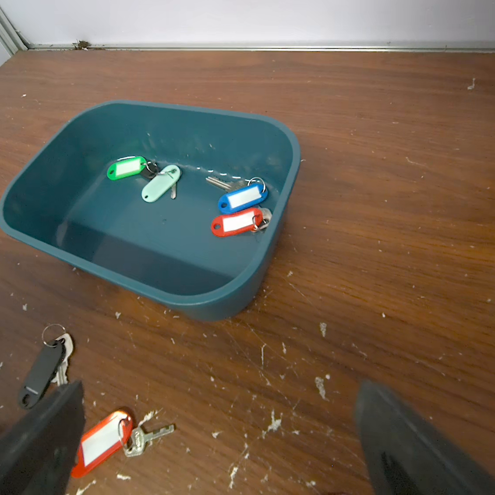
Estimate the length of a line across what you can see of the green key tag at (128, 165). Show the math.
Real size ≈ 5.2 cm
Edge pixels: (106, 172), (146, 161)
Size in pixels = √((146 − 106)² + (172 − 161)²) = 41 px
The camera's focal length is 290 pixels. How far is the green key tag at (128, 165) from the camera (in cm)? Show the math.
Distance from the camera = focal length × real size / size in pixels = 290 × 5.2 / 41 = 36.8 cm
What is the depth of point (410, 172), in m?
0.275
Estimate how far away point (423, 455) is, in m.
0.061
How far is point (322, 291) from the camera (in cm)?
23.2
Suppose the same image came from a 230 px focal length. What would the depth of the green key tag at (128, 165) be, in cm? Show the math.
Distance from the camera = focal length × real size / size in pixels = 230 × 5.2 / 41 = 29.2 cm
